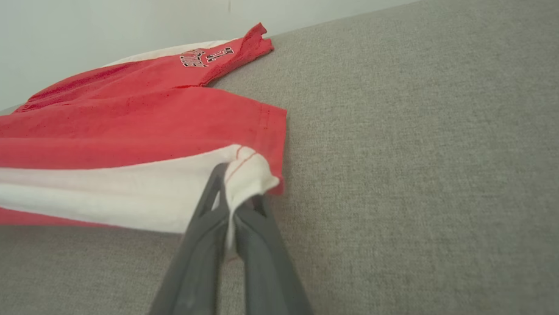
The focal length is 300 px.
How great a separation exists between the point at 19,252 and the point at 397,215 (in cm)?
25.9

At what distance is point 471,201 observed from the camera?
0.468 feet

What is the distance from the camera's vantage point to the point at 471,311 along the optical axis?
115 mm

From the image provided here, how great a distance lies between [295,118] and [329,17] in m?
0.324

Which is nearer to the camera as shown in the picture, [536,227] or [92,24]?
[536,227]

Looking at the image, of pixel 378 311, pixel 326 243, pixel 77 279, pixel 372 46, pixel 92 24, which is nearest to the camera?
pixel 378 311

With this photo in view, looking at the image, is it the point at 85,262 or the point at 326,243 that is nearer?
the point at 326,243

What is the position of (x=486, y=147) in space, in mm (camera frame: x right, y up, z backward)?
(103, 5, -160)

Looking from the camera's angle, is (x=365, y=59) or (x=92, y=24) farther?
(x=92, y=24)

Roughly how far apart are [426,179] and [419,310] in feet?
0.207

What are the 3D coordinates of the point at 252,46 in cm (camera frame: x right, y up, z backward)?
(-2.8, 11.5, -30.9)

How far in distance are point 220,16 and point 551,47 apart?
428mm

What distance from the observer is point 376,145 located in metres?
0.179

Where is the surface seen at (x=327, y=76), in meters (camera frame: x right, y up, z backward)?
(0.037, 0.064, -0.242)

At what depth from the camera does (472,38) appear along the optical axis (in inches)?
9.09

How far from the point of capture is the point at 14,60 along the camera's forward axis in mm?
614

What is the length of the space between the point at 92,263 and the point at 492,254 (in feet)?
0.685

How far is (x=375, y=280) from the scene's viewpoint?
5.09 inches

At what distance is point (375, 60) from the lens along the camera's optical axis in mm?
241

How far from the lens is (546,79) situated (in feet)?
0.602

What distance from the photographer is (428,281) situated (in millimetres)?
125

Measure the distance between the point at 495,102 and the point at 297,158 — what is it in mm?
114

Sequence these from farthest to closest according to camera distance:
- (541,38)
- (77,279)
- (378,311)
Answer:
(541,38) → (77,279) → (378,311)
